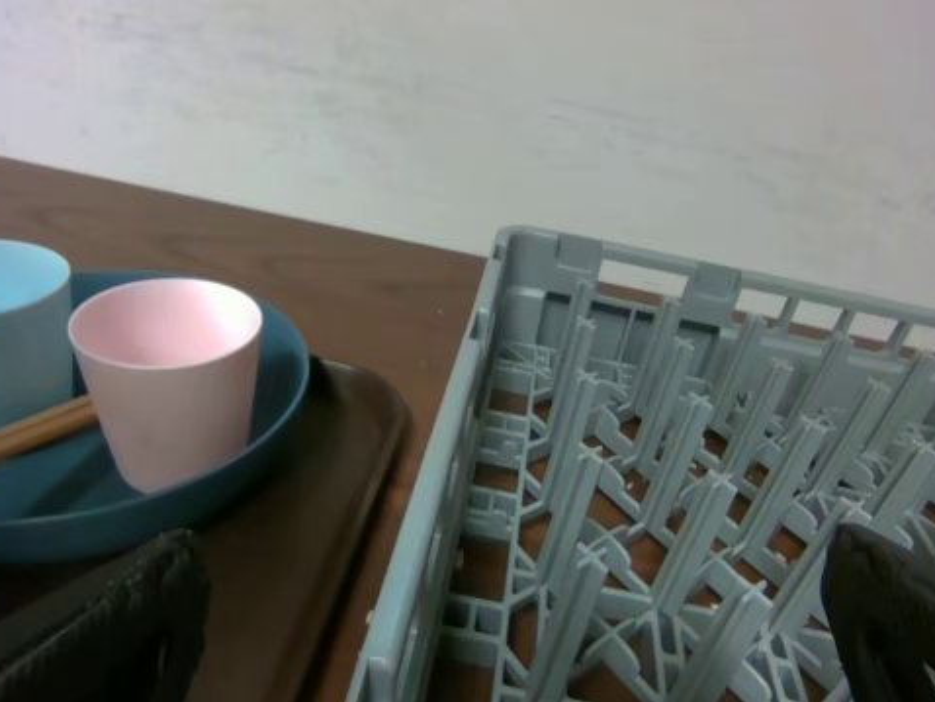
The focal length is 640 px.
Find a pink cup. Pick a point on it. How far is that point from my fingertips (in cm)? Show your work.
Where the fingertips would meet: pixel (499, 582), depth ~ 9.5 cm
Pink cup: pixel (165, 331), depth ~ 30.3 cm
Ahead = object depth - fingertip depth = 30.3 - 9.5 = 20.8 cm
Right of the fingertips ~ -16.1 cm
Down from the fingertips ~ -4.3 cm
Total distance = sqrt(ahead**2 + right**2 + down**2) = sqrt(20.8**2 + (-16.1)**2 + (-4.3)**2) = 26.7 cm
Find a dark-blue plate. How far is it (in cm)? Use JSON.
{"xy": [108, 517], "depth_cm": 23.1}
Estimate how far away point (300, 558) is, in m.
0.282
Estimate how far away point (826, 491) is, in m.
0.367
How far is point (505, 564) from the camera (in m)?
0.292
